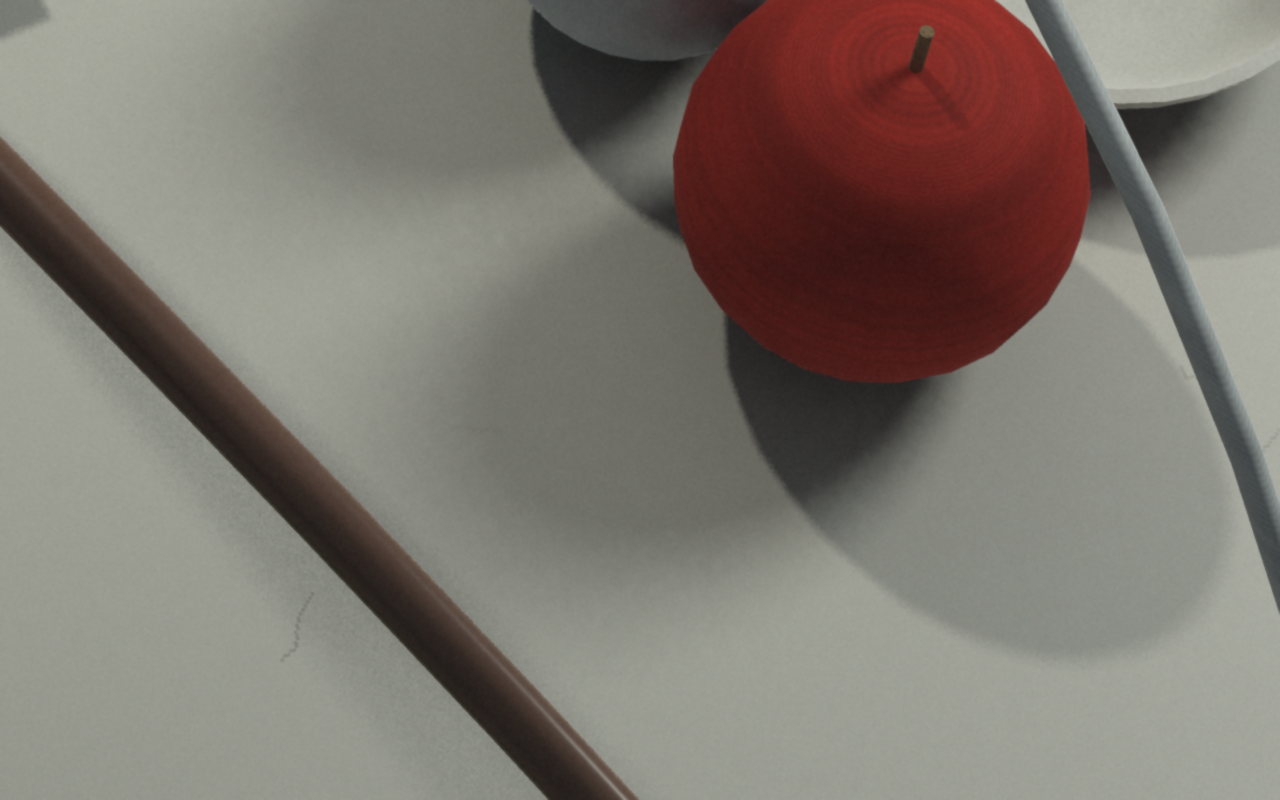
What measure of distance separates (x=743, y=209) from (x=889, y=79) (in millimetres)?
32

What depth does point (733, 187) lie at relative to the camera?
2.782ft

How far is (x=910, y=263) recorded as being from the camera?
2.758 feet

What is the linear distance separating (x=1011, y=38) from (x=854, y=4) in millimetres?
27

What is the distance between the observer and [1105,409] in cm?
89.3

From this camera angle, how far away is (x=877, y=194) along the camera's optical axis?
837mm

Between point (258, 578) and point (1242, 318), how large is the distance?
0.18 meters

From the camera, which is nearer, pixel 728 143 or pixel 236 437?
pixel 236 437

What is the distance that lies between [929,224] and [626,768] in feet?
0.34

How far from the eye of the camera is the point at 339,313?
0.88 m

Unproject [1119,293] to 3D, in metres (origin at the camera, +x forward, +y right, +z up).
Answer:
(0.906, 0.085, 0.019)

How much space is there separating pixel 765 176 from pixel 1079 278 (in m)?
0.09

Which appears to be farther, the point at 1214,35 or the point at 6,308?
the point at 1214,35

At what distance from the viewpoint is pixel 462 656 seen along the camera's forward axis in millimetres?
610

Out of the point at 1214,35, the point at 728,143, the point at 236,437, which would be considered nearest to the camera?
the point at 236,437

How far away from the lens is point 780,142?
842mm

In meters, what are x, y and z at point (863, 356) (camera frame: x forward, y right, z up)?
(0.855, 0.038, 0.007)

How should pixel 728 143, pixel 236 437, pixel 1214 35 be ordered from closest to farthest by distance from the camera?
1. pixel 236 437
2. pixel 728 143
3. pixel 1214 35

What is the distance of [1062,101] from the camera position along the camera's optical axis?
858mm

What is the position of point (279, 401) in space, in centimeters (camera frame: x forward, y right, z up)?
(87.1, -6.2, 0.0)

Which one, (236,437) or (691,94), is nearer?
(236,437)

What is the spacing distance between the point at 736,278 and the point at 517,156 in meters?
0.07

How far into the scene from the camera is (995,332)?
859 millimetres
